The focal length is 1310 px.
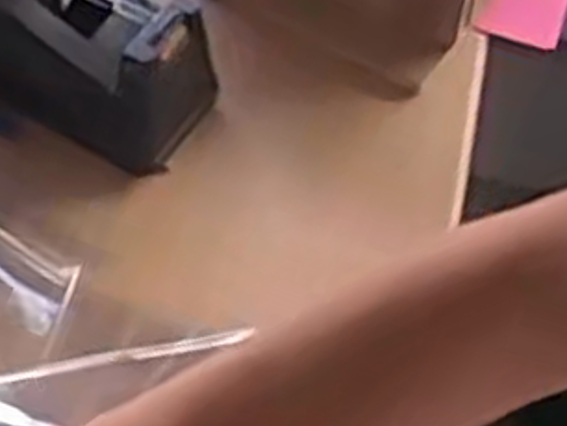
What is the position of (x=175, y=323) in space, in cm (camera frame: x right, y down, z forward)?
(-5.9, 6.0, 71.5)

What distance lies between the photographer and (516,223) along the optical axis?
0.46 m

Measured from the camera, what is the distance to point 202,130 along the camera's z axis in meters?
0.79

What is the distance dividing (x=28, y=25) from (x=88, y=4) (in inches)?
1.38

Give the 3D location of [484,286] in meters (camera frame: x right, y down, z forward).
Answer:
(0.070, 0.026, 0.457)

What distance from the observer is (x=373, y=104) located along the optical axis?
809mm

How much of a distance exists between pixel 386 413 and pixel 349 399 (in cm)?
1.5

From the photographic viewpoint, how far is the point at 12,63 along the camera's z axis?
76.4 centimetres

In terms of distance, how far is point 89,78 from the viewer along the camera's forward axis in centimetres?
74.0

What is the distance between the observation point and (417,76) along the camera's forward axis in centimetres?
81.9

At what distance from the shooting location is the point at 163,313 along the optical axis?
2.350 feet

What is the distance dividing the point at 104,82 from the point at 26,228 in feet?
0.31

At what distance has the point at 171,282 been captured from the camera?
722 millimetres

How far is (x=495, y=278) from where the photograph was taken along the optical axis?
45.3cm

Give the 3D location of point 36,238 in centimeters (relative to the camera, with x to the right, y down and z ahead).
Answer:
(-14.0, 1.4, 73.9)

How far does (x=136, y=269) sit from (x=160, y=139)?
0.09 m
